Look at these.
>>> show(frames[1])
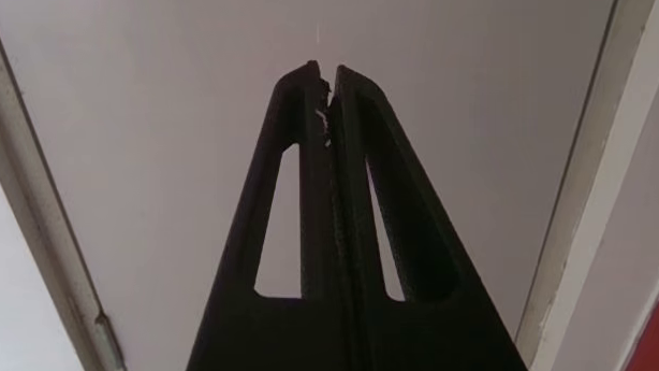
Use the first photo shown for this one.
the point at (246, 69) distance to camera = 59 centimeters
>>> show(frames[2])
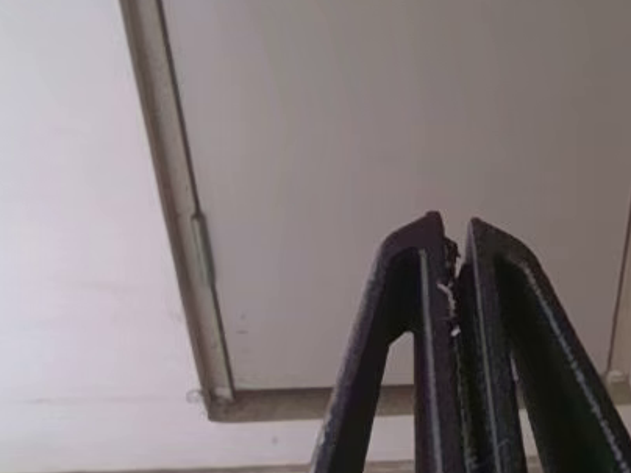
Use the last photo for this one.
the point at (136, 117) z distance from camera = 110 centimeters
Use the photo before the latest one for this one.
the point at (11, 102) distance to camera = 58 centimeters
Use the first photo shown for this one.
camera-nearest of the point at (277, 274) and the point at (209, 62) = the point at (209, 62)
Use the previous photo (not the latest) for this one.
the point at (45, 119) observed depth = 60 centimeters
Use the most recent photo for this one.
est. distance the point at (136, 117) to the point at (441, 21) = 34 centimeters
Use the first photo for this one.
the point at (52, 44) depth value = 55 centimeters
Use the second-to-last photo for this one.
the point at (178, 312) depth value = 83 centimeters
